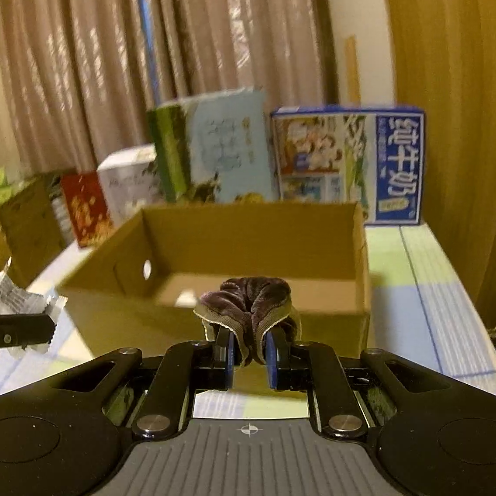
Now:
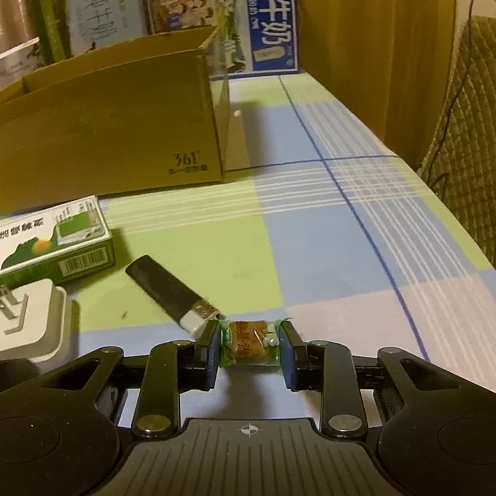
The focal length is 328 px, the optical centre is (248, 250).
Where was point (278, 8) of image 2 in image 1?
[407, 156]
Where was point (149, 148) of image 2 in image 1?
hidden
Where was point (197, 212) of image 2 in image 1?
hidden
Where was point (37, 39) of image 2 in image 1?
[152, 152]
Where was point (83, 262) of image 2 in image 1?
hidden
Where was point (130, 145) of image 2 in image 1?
hidden
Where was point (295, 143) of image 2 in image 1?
[420, 351]
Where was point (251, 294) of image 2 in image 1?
out of view
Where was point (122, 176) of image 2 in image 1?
[262, 386]
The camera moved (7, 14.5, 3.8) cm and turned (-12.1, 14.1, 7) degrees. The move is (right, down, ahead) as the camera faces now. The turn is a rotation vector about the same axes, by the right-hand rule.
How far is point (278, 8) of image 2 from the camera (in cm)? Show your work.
Match in image 1: (407, 156)
Lens distortion: too large to triangulate
Depth ≈ 48.3 cm
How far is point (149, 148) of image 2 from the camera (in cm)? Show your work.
Match in image 1: hidden, so can't triangulate
Depth ≈ 27.8 cm
